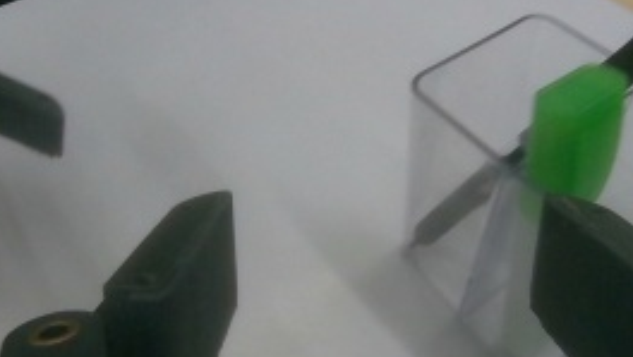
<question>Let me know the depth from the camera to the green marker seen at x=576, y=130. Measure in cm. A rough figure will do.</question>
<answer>13</answer>
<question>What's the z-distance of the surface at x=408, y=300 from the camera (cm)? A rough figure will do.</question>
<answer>23</answer>
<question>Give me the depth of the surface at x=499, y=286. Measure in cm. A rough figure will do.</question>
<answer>18</answer>
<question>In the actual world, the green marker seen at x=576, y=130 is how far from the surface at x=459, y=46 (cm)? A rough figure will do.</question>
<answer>21</answer>
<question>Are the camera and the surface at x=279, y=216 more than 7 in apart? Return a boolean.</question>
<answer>true</answer>
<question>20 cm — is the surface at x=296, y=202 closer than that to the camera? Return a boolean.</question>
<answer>false</answer>
